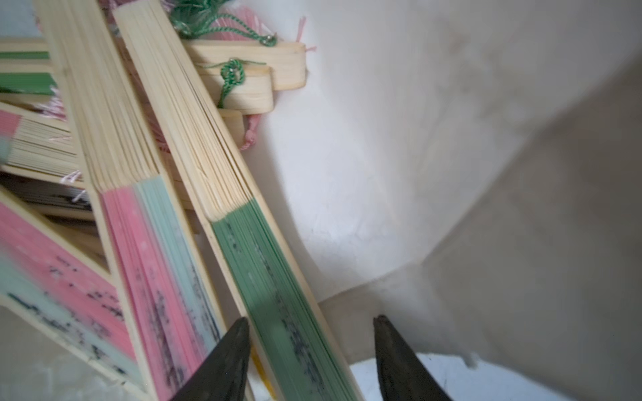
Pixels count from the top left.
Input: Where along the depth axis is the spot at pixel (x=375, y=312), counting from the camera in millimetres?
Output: 131 millimetres
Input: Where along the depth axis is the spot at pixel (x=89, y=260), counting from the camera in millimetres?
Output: 116 millimetres
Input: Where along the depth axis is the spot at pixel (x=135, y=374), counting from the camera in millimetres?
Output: 112 millimetres
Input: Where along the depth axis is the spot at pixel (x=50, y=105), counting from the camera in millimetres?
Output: 113 millimetres
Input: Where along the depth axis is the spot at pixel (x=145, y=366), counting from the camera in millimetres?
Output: 88 millimetres
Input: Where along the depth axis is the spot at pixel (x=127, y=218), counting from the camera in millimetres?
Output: 99 millimetres
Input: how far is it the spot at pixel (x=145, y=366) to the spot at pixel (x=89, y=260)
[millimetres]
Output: 66 millimetres
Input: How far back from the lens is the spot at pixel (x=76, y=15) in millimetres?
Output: 119 millimetres
